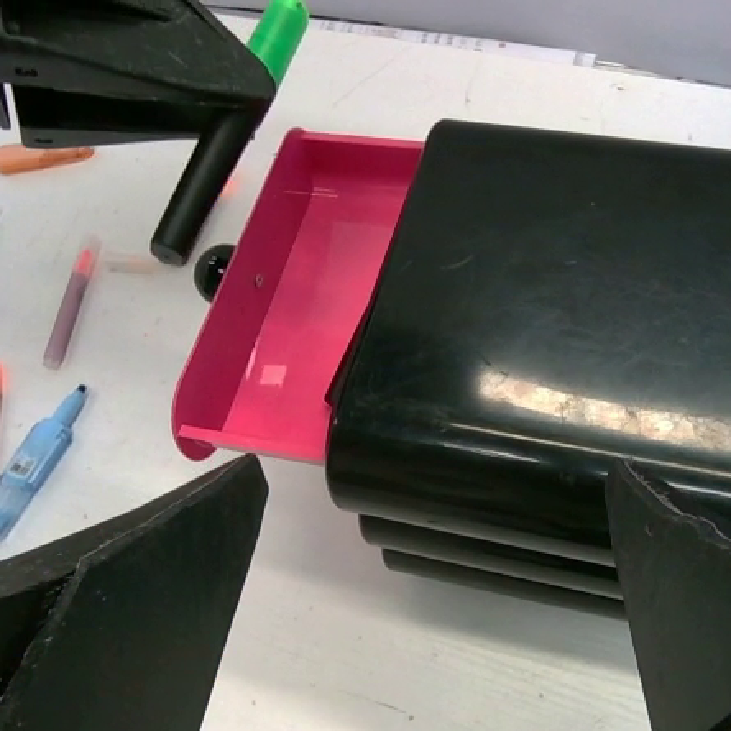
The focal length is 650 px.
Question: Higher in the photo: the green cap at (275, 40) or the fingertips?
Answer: the green cap at (275, 40)

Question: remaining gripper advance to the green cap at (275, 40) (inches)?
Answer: about 6.3 in

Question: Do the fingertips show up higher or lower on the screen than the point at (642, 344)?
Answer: lower

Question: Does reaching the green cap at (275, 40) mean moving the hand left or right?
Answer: left

